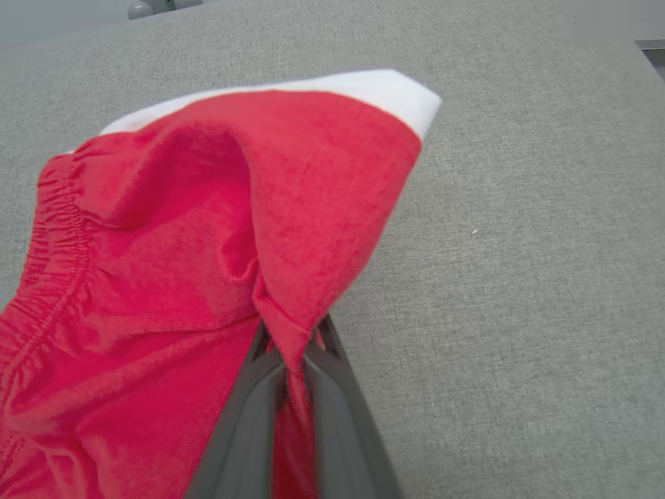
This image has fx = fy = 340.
Work out how far point x=55, y=146 is from the camera's viewpoint.
Answer:
The camera is 7.2 inches from point x=55, y=146.
Depth to point x=403, y=296, please.
Answer:
Around 5.9 inches.
Do you think point x=88, y=342 or point x=436, y=167 is closer to the camera?
Answer:
Point x=88, y=342, I think.
depth from camera for point x=87, y=102
Answer:
I'd estimate 7.9 inches.
Any idea how far point x=438, y=164 is from point x=88, y=342?
Answer:
About 6.9 inches apart.
Could you work out the distance between point x=55, y=146 and point x=403, y=296?
Answer:
Somewhere around 8.3 inches.
Tell me the distance from the viewpoint to point x=438, y=164.
Answer:
It's about 7.0 inches away.
